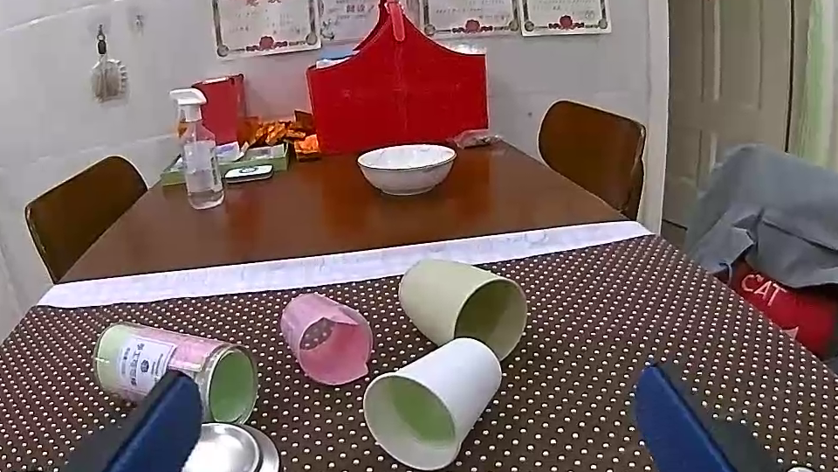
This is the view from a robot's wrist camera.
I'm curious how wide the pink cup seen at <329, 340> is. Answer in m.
It measures about 0.065 m.
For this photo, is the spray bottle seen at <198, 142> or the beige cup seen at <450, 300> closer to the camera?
The beige cup is the nearer one.
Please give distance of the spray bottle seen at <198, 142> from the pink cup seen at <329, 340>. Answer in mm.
I'd say 603 mm.
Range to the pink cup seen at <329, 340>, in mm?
442 mm, roughly.
